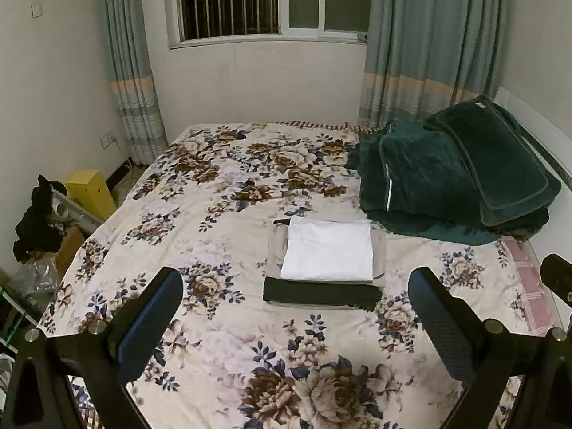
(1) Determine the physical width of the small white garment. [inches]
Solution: 8.5 inches
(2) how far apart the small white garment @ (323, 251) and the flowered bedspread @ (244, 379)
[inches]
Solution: 15.4 inches
